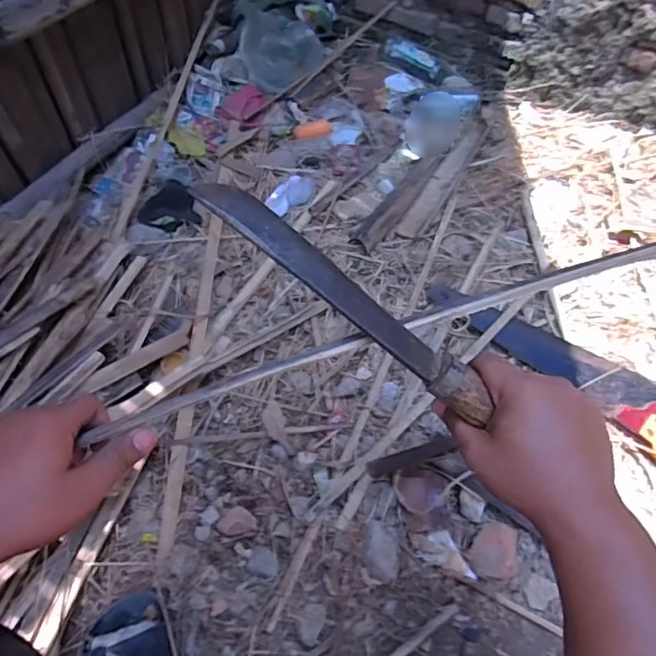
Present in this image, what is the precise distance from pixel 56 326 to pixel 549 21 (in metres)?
1.14

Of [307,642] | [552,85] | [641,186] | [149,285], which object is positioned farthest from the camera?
[552,85]

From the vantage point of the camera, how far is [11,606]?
0.66m

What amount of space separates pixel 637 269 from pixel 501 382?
79.0cm

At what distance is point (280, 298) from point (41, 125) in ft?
1.80

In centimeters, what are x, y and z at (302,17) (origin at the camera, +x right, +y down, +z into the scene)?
(-6.4, -78.0, 131.5)

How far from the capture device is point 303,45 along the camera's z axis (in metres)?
1.26

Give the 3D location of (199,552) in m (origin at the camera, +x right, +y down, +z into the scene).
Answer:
(-0.175, 0.307, 0.714)

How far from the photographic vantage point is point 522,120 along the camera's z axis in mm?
1204

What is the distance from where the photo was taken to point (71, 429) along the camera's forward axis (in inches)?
13.68

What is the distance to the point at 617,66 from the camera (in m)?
1.13

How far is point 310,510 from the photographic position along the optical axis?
2.415ft

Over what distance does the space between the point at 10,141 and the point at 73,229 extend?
181mm

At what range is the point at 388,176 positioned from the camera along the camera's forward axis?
1.08 m

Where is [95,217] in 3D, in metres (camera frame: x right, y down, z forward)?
(-0.439, -0.208, 0.985)

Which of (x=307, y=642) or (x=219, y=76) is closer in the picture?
(x=307, y=642)

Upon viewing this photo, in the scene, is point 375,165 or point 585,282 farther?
point 375,165

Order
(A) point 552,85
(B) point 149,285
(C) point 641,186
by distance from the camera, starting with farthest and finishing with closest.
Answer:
(A) point 552,85 > (C) point 641,186 > (B) point 149,285

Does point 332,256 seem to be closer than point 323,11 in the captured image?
Yes

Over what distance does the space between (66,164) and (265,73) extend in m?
0.50

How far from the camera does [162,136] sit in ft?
3.52

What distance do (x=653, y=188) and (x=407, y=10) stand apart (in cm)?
69.4

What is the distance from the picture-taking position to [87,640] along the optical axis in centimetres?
66.0
